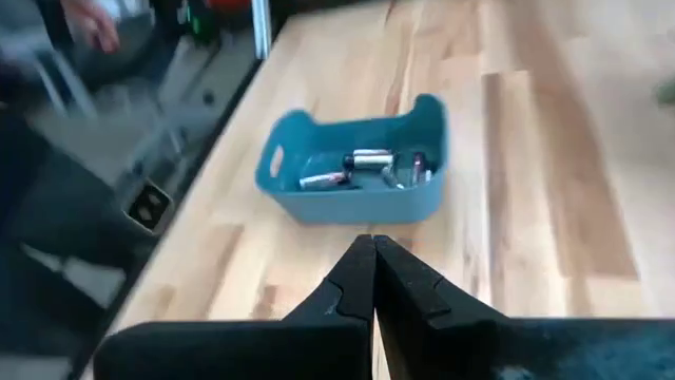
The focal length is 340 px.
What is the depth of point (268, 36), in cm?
56.5
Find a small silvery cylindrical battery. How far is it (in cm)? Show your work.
Position in the image: (324, 181)
Edges: (299, 185), (349, 177)
Size in the image = √((349 - 299)² + (185 - 177)²) = 51 px
Real size ≈ 5.0 cm
Depth = focal length × real size / size in the image = 340 × 5.0 / 51 = 33.3 cm
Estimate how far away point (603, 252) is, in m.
0.23
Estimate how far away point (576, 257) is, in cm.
23.7
